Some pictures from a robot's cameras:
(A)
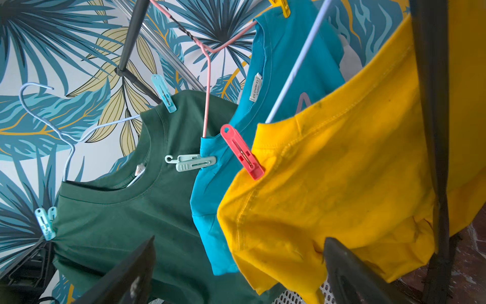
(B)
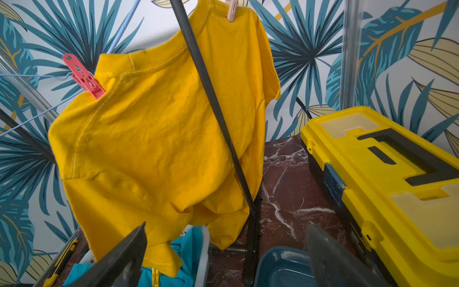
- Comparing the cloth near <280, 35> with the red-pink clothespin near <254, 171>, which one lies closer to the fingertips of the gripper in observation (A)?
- the red-pink clothespin
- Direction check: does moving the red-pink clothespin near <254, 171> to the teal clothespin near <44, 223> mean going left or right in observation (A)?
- left
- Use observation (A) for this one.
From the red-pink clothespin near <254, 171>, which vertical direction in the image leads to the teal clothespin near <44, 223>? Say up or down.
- down
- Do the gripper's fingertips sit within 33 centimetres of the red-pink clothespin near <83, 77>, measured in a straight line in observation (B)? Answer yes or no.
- yes
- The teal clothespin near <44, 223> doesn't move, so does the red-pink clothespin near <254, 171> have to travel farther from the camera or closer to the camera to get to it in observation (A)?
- farther
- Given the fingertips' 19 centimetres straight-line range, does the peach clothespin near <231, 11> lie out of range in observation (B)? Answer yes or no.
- yes
